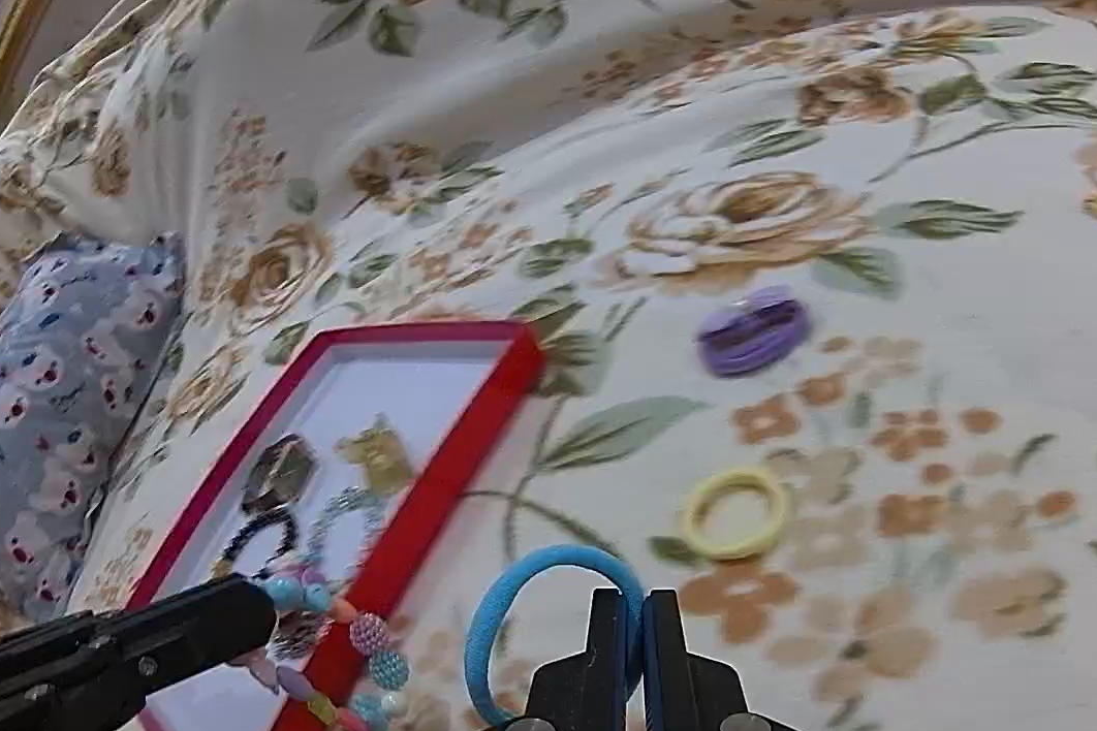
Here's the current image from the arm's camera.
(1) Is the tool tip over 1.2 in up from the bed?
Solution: Yes.
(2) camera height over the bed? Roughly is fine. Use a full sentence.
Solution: The lens's height over the bed is 7 in.
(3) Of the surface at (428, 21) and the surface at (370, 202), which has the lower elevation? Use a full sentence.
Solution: The one that's lower is the surface at (370, 202).
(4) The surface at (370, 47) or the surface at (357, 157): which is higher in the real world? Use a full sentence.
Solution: The one that's higher is the surface at (370, 47).
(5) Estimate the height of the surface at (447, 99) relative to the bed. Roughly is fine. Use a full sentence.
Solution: Relative to the bed, the height of the surface at (447, 99) is 3 in.
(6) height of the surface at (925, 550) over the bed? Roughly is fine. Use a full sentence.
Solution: Measured up from the bed, the surface at (925, 550) is at 0 in.
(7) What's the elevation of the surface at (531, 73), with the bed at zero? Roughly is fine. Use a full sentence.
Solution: Relative to the bed, the height of the surface at (531, 73) is 3 in.
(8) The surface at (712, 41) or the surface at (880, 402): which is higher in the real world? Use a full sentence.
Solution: Of the surface at (712, 41) and the surface at (880, 402), the surface at (712, 41) is higher.
